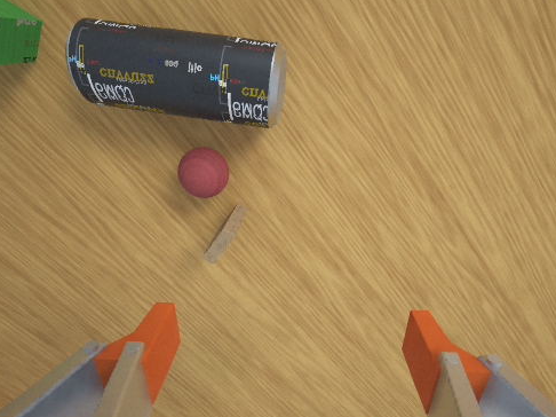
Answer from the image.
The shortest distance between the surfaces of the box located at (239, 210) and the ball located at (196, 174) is 0.7 inches.
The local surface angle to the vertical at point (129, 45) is 55 deg.
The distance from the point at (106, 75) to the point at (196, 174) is 3.2 inches.
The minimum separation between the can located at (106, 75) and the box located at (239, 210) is 2.9 inches.
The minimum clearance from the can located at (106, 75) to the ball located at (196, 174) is 0.9 inches.
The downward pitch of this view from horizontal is 64 deg.
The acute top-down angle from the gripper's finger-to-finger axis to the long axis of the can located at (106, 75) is 6 deg.
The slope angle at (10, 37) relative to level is 90 deg.
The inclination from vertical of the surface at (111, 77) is 82 deg.
